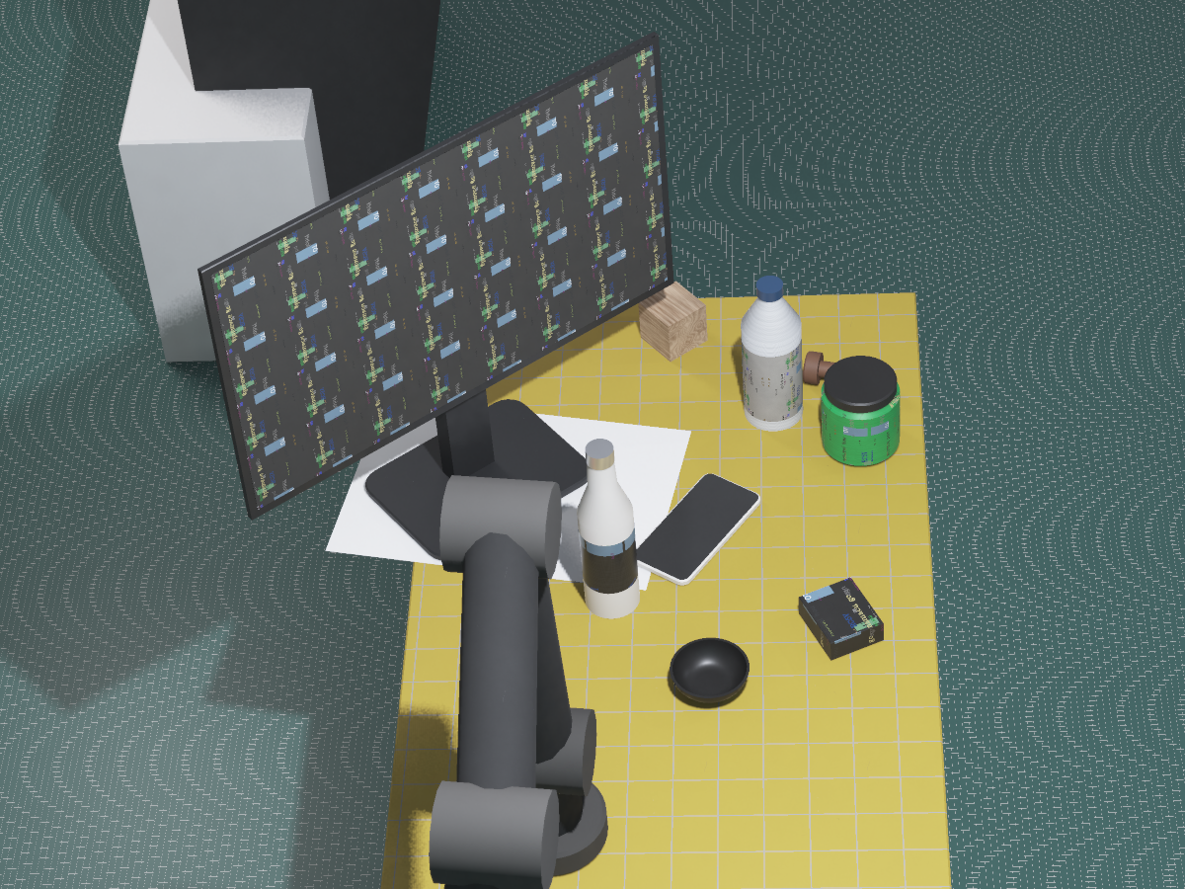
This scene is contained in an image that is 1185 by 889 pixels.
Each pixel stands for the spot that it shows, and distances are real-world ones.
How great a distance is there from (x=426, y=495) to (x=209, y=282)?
1.678 ft

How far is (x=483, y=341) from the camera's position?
3408 mm

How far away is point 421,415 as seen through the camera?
11.192ft

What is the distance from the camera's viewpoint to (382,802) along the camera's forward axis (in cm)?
404.9

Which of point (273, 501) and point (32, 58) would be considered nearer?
point (273, 501)

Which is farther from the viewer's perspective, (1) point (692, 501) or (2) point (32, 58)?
(2) point (32, 58)

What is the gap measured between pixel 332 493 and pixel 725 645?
1260 millimetres

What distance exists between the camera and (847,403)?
345.6cm

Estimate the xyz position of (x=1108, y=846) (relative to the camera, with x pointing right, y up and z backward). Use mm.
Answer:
(650, -505, -3924)

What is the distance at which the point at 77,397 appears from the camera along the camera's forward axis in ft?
15.20

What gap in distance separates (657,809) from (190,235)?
1598 mm

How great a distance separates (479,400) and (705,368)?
316mm

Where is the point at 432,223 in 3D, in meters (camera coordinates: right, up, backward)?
(-0.167, 0.230, -3.253)

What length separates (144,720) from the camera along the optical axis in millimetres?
4174

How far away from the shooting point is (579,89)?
328.0 centimetres

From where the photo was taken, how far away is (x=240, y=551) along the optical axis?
14.387 feet
